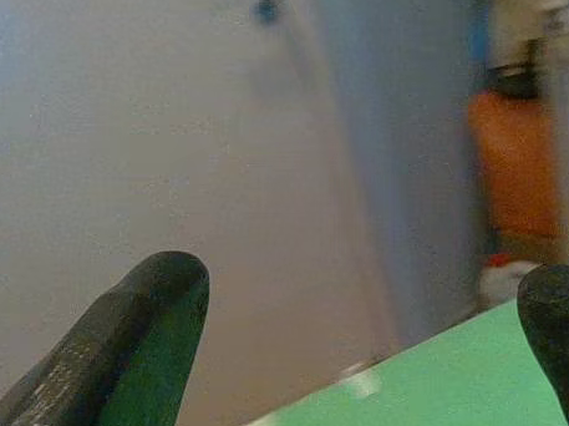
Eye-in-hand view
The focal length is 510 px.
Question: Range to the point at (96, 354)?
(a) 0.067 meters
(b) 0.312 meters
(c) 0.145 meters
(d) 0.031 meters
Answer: a

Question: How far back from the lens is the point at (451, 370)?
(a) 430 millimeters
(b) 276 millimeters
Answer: a

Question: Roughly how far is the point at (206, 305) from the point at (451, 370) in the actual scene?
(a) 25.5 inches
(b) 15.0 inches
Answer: b

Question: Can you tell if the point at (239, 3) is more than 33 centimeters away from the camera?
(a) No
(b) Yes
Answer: b

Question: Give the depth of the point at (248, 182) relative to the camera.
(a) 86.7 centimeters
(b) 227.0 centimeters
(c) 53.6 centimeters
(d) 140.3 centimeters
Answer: a

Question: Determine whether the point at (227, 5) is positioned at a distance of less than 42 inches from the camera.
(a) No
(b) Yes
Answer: b

